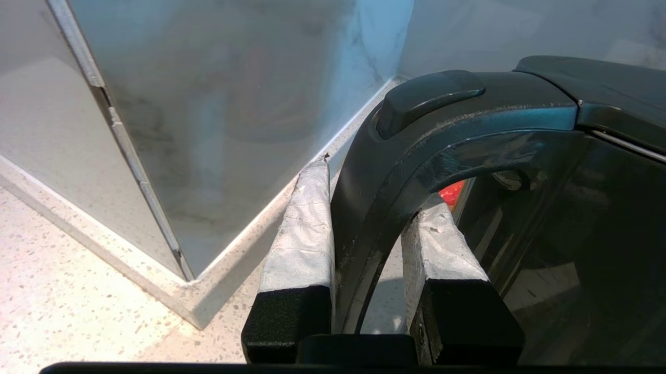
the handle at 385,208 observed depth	10.0 cm.
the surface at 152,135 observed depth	16.7 cm.
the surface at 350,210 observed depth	10.9 cm.
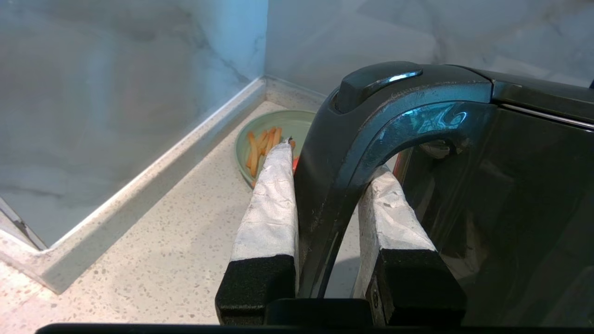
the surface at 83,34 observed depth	23.0 cm.
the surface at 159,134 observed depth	35.7 cm.
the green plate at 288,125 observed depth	51.0 cm.
